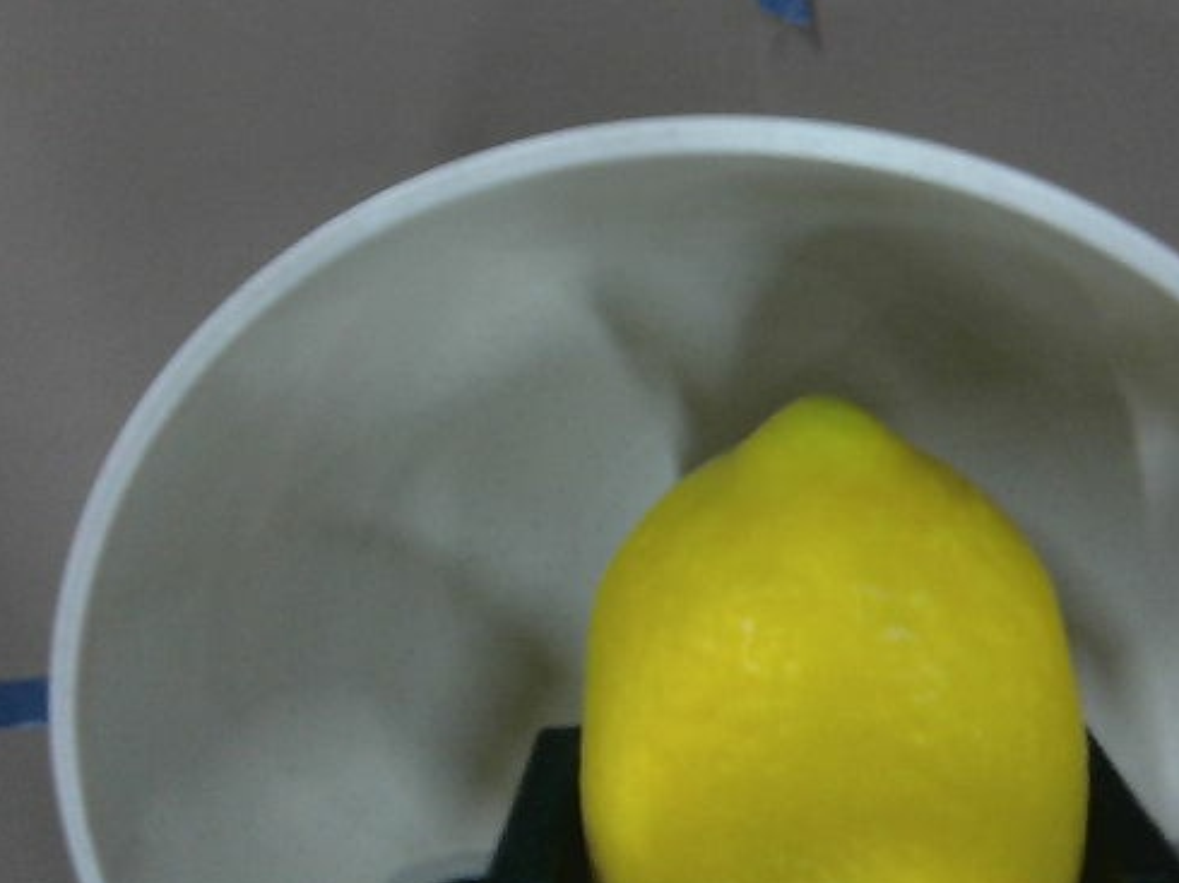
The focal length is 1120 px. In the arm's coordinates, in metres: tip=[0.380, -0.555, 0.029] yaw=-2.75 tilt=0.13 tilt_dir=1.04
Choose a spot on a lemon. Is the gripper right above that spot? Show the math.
Lemon: at (836, 727)
Spot straight below the gripper: (815, 677)
Gap right in the image: about 0.005 m
Gap up in the image: about 0.029 m, after correcting for the viewing angle (in raw pixels, the point is below the landing spot)
Image right, in the arm's axes = (cos(yaw), sin(yaw)) = (cos(-2.75), sin(-2.75)) = (-0.924, -0.382)
Image up, in the arm's axes = (-sin(yaw), cos(yaw)) = (0.382, -0.924)
Move = gap right * image right + gap up * image up = 0.005 * (-0.924, -0.382) + 0.029 * (0.382, -0.924) = (0.006, -0.029) m
Goal = tip + move = (0.380, -0.555) + (0.006, -0.029) = (0.386, -0.584) m
Distance to move = sqrt(0.006^2 + (-0.029)^2) = 0.030 m
Lined up (within 0.02 m)? 0.030 >= 0.02, so no
